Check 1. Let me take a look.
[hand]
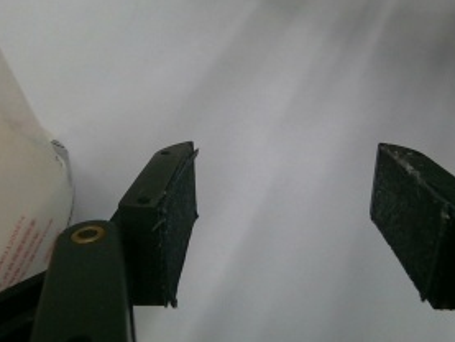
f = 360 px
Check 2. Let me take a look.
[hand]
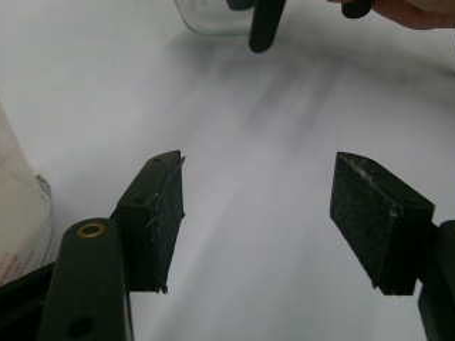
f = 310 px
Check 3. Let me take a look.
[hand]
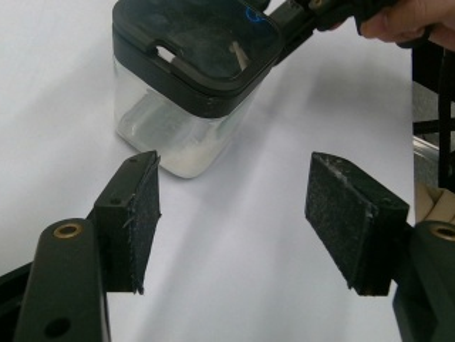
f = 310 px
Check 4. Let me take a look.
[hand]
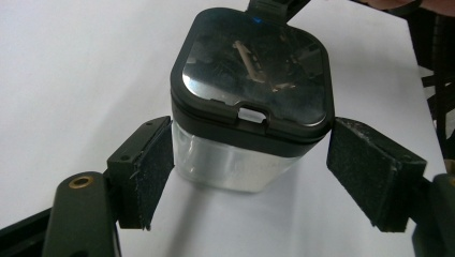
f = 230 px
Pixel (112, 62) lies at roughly 20.4 centimetres from the camera.
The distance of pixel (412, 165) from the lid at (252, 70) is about 7.2 centimetres.
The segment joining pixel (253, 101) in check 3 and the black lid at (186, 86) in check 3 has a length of 12.3 centimetres.
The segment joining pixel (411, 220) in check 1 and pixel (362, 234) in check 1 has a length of 11.6 centimetres.
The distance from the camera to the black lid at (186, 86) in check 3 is 14.3 centimetres.
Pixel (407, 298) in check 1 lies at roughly 18.0 centimetres from the camera.
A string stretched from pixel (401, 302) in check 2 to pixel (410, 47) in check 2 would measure 26.8 centimetres.
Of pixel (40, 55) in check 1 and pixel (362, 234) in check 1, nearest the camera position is pixel (362, 234) in check 1.
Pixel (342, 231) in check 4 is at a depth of 16.1 centimetres.
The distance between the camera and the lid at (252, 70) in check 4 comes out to 11.1 centimetres.
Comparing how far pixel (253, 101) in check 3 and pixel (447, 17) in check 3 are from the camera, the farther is pixel (253, 101) in check 3.
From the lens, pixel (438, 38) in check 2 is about 34.8 centimetres away.
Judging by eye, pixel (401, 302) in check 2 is 19.7 centimetres from the camera.
